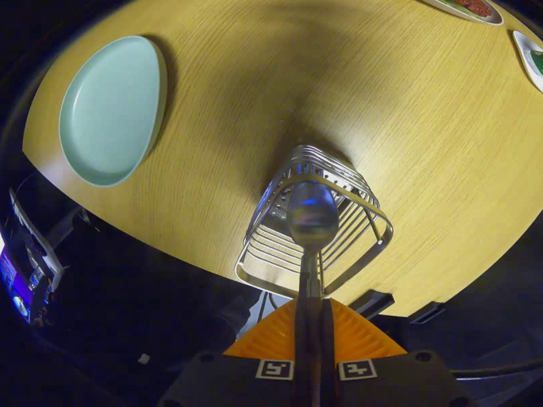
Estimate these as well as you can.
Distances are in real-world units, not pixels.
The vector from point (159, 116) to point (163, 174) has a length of 3.0 inches.
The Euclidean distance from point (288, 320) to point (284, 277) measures 7.1 inches.
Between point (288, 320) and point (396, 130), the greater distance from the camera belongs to point (396, 130).
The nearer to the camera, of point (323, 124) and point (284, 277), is point (323, 124).
